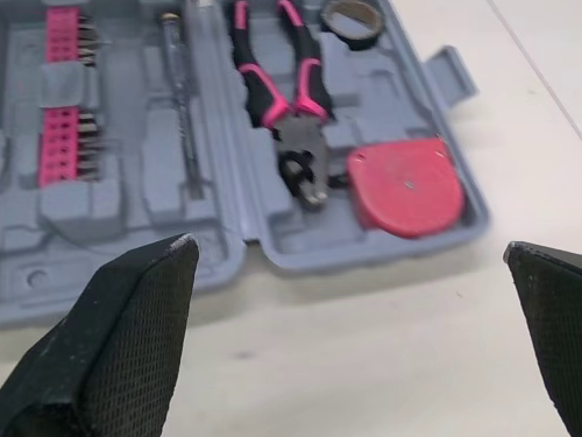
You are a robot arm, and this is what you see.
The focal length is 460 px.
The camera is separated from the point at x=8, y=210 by 21.4 centimetres.
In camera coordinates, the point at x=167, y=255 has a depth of 8.5 centimetres.
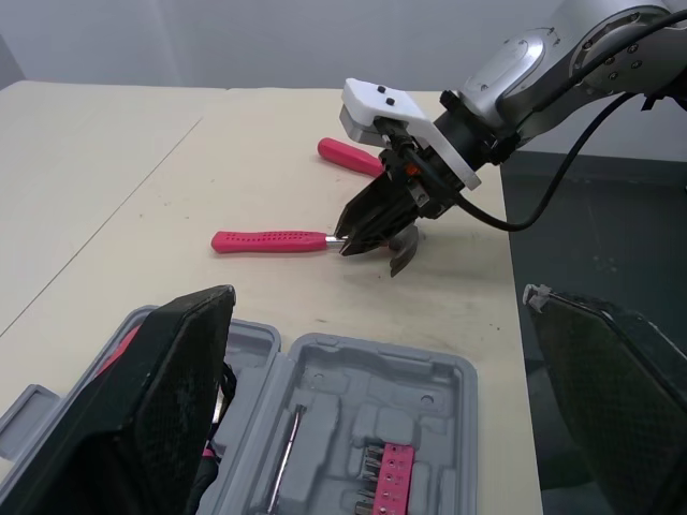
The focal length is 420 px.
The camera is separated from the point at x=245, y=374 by 26.7 centimetres.
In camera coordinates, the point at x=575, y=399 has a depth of 8.1 centimetres.
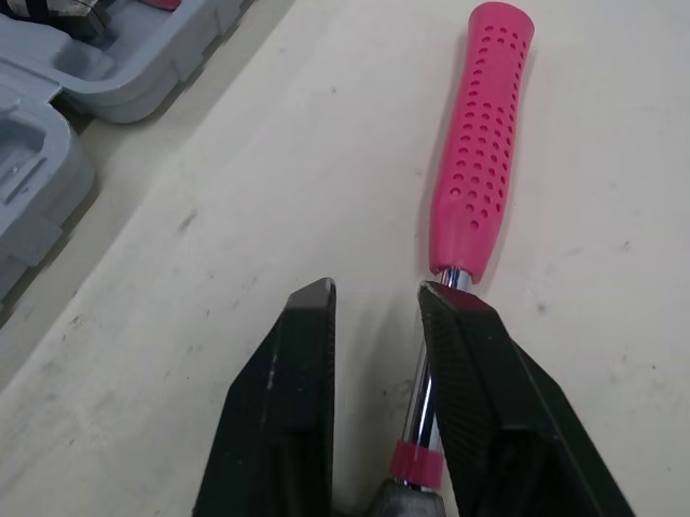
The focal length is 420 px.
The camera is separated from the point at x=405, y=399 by 11.3 centimetres.
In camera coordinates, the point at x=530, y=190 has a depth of 13.6 centimetres.
